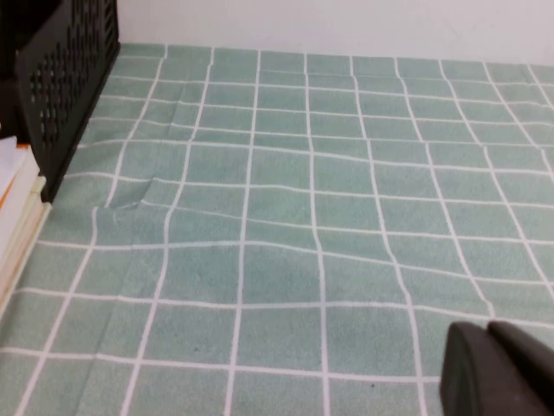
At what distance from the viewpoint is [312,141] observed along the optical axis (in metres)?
0.440

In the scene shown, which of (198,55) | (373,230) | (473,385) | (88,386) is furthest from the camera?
(198,55)

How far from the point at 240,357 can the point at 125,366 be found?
0.058 m

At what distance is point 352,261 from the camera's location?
33.1cm

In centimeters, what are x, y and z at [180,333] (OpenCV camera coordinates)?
(-4.8, 6.3, 28.0)

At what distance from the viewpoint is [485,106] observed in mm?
513

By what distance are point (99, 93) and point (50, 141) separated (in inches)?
5.91

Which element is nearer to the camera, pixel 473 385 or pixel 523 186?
pixel 473 385

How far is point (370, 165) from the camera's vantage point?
16.60 inches

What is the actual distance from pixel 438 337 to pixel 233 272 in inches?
4.79

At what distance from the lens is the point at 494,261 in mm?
348

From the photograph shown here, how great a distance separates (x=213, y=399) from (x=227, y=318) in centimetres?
4.8

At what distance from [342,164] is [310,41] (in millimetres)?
204

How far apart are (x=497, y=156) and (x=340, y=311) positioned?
0.238m

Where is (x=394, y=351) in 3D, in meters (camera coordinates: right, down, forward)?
(0.066, 0.074, 0.282)

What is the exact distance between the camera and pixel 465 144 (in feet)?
1.505

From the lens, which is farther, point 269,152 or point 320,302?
point 269,152

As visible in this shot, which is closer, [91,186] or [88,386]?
[88,386]

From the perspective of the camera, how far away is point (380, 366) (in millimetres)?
275

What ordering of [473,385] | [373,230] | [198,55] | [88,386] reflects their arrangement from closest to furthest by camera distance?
[473,385], [88,386], [373,230], [198,55]

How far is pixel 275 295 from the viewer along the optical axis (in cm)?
30.3

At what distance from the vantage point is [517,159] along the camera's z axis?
44.7 centimetres

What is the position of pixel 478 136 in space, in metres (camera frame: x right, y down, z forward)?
(0.186, -0.070, 0.471)
